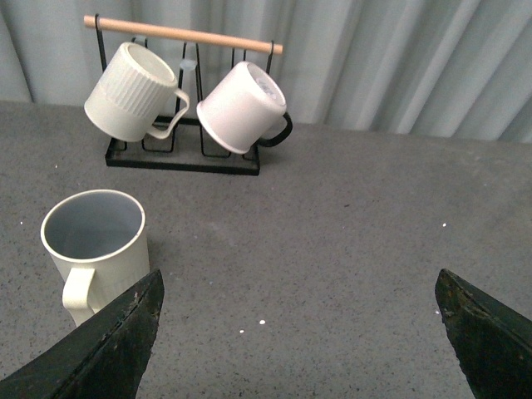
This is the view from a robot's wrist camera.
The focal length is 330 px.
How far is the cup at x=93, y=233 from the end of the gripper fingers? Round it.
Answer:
approximately 29 cm
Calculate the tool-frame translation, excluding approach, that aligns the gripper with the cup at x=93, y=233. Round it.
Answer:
left: 18 cm and down: 12 cm
